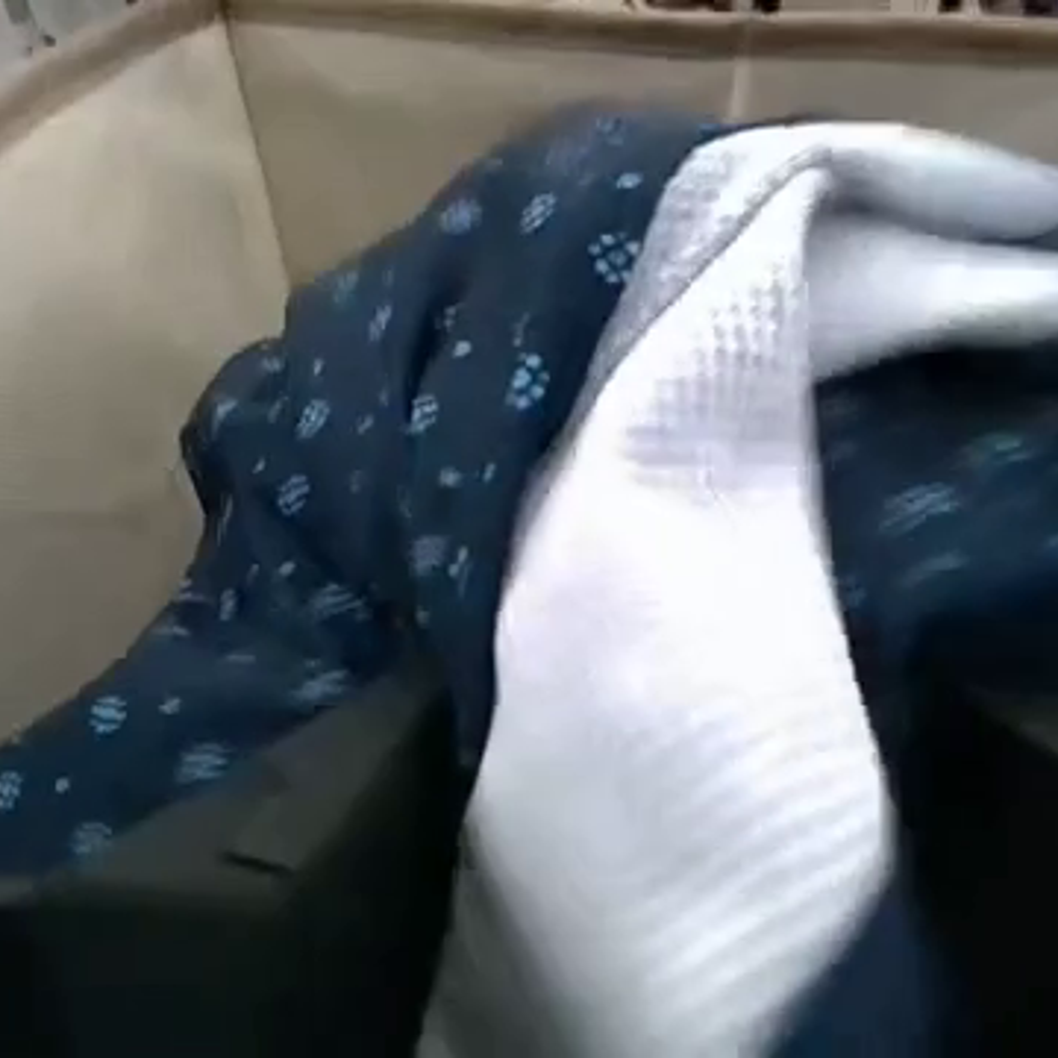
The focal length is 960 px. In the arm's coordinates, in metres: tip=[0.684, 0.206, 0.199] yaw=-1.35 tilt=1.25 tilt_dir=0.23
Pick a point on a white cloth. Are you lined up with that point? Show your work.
White cloth: at (686, 592)
Spot straight below the gripper: (677, 695)
Gap right in the picture ≈ -0.002 m
Gap up in the picture ≈ -0.013 m (as if seen from straight overhead; perspective puts the point's pixel above the landing spot)
Picture right, in the arm's axes = (cos(yaw), sin(yaw)) = (cos(-1.35), sin(-1.35)) = (0.219, -0.976)
Picture up, in the arm's axes = (-sin(yaw), cos(yaw)) = (0.976, 0.219)
Move = gap right * picture right + gap up * picture up = -0.002 * (0.219, -0.976) + (-0.013) * (0.976, 0.219) = (-0.013, -0.001) m
Target = tip + move = (0.684, 0.206) + (-0.013, -0.001) = (0.671, 0.205) m
Distance to move = sqrt((-0.013)^2 + (-0.001)^2) = 0.013 m
Lined up (within 0.02 m)? 0.013 < 0.02, so yes
